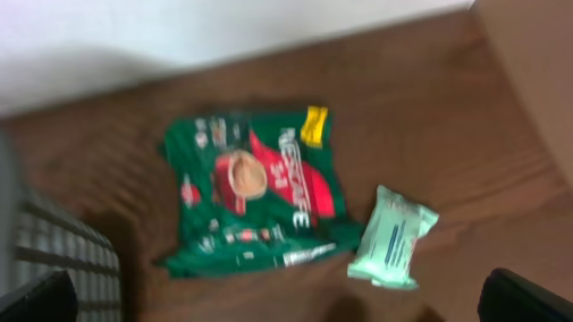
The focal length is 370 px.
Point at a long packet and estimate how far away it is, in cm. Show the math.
Pixel: (403, 220)
Endpoints: (379, 285), (410, 202)
Apparent size = sqrt((410 - 379)^2 + (285 - 202)^2) = 89 px
Physical size ≈ 11.4 cm
Distance from the camera = focal length * physical size / apparent size = 370 * 11.4 / 89 = 47.4 cm
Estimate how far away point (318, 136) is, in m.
0.50
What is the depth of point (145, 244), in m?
0.49
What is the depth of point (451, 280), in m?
0.46
